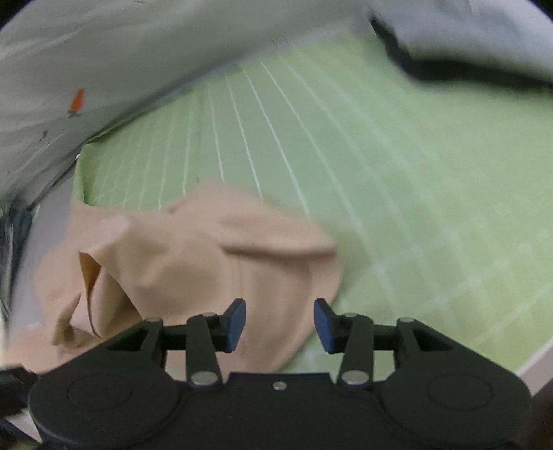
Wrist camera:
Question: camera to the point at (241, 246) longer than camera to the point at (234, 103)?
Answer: No

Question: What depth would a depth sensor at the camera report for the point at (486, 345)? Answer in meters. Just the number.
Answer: 0.13

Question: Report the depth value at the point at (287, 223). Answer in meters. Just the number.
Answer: 0.19

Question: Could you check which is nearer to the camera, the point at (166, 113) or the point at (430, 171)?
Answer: point at (430, 171)

